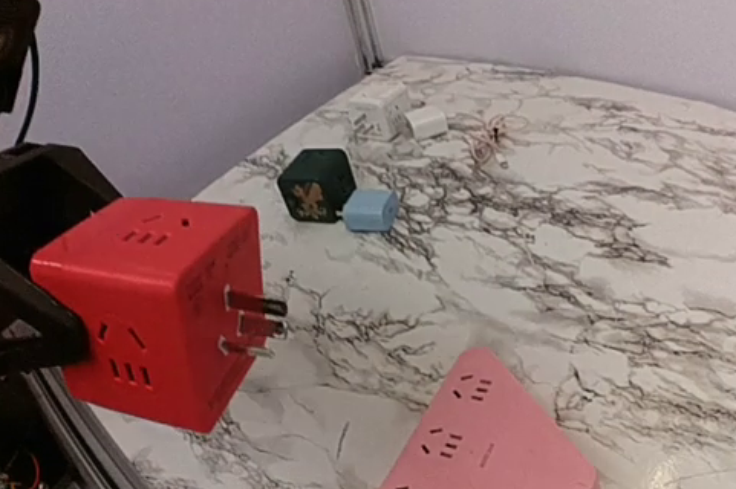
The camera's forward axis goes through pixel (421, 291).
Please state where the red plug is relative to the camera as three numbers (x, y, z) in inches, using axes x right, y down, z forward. (-2.8, -0.2, 5.2)
